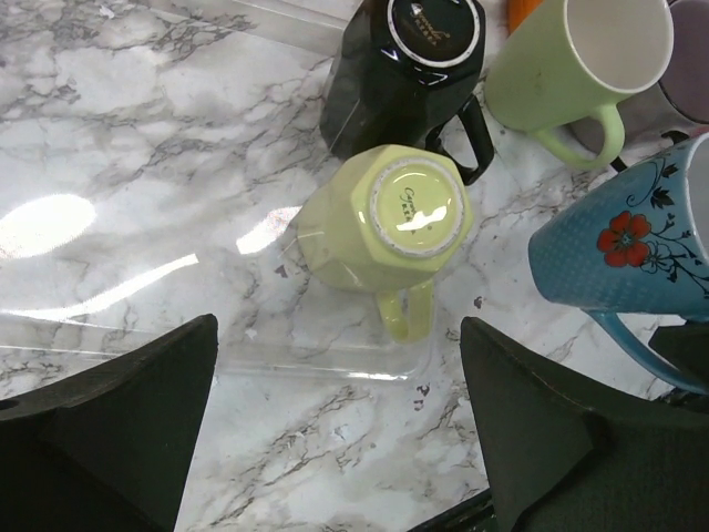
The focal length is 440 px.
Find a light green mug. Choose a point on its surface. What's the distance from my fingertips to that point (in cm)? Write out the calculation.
Where the fingertips would meet: at (338, 326), depth ~ 14.9 cm
Light green mug: at (559, 88), depth ~ 26.9 cm
Forward = object depth - fingertip depth = 26.9 - 14.9 = 12.0 cm
Right of the fingertips ~ 13.3 cm
Down from the fingertips ~ -13.3 cm
Total distance = sqrt(forward**2 + right**2 + down**2) = sqrt(12.0**2 + 13.3**2 + (-13.3)**2) = 22.3 cm
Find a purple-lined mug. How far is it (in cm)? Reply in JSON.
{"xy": [670, 105], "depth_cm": 28.4}
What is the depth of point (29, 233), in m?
0.256
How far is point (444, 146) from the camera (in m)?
0.331
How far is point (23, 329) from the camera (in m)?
0.254
